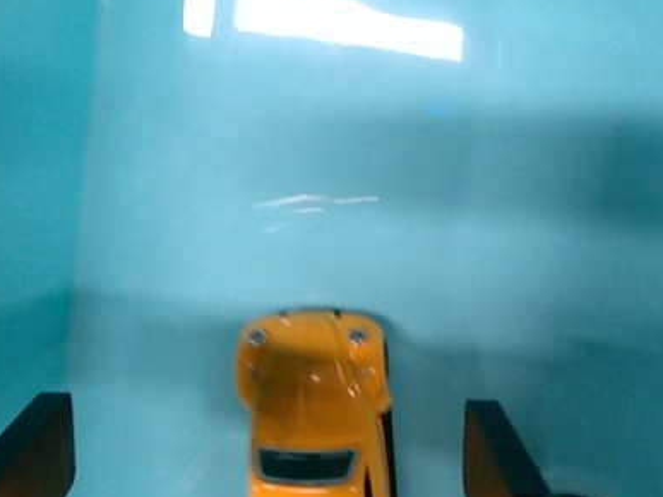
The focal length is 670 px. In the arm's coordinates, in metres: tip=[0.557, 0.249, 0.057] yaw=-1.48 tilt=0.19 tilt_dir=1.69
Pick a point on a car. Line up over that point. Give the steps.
Car: at (312, 367)
Spot straight below the gripper: (304, 373)
Offset right in the image ≈ 0.002 m
Offset up in the image ≈ 0.001 m
Image right, in the arm's axes = (cos(yaw), sin(yaw)) = (cos(-1.48), sin(-1.48)) = (0.091, -0.996)
Image up, in the arm's axes = (-sin(yaw), cos(yaw)) = (0.996, 0.091)
Move = offset right * image right + offset up * image up = 0.002 * (0.091, -0.996) + 0.001 * (0.996, 0.091) = (0.001, -0.002) m
Target = tip + move = (0.557, 0.249) + (0.001, -0.002) = (0.558, 0.247) m
Length of the move = sqrt(0.001^2 + (-0.002)^2) = 0.002 m
Lined up before the move (within 0.02 m)? 0.002 < 0.02, so yes
